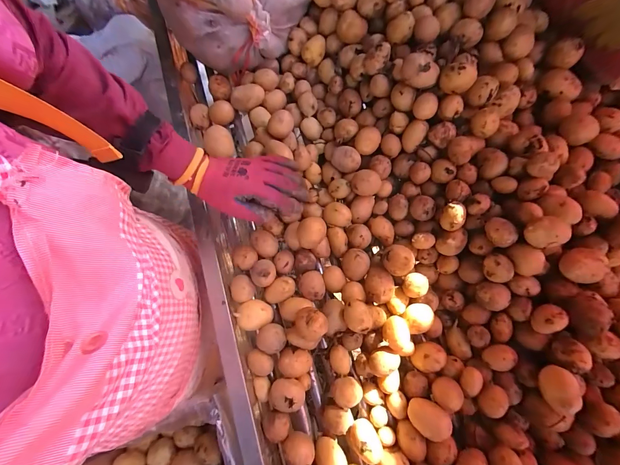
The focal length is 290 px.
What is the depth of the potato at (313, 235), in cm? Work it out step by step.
Edges: (311, 216), (311, 249)
True size: about 5.3 cm
Size in the image = 249 - 216 = 33 px
Distance from the camera = focal length * true size / size in the image = 290 * 5.3 / 33 = 46.6 cm
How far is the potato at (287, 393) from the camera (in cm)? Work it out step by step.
Edges: (268, 395), (305, 395)
True size: about 5.3 cm
Size in the image = 305 - 268 = 37 px
Distance from the camera = focal length * true size / size in the image = 290 * 5.3 / 37 = 41.5 cm
